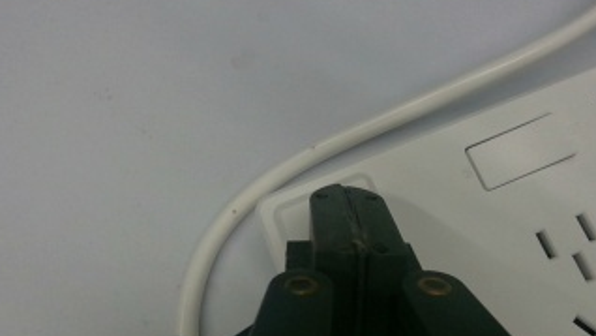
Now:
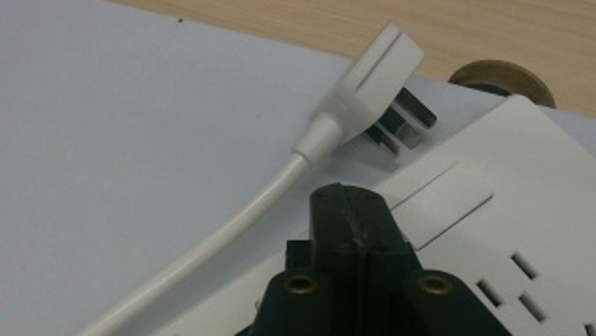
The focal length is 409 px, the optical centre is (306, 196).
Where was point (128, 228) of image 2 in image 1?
[422, 30]
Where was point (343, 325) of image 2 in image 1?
on the gripper
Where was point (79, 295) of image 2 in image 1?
[379, 80]
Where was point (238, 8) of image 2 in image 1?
out of view
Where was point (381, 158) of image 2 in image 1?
out of view
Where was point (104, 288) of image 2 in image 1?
[401, 77]
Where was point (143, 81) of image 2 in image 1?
out of view
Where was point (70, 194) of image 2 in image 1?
out of view
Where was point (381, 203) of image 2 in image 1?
on the gripper
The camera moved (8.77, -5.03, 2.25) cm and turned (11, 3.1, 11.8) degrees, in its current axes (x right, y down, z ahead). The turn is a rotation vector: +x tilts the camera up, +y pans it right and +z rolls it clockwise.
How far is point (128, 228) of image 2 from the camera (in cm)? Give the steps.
Match in image 1: (422, 30)
Lens distortion: small
Without the rotation = (422, 30) rotated by (-11, -3.1, -11.8) degrees = (366, 100)
Shift in x = 366 - 128 = 238 px
Pixels from centre = 366 - 306 = 60 px
Depth = (focal length * move right - pixels from centre * move ahead) / shift = (409 * 8.77 - 60 * 2.25) / 238 = (3586.93 - 135) / 238 = 3451.93 / 238 = 14.5 cm
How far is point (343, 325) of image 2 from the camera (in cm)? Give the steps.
Match in image 1: it moves with the camera, so can't triangulate
Depth ~ 7.7 cm
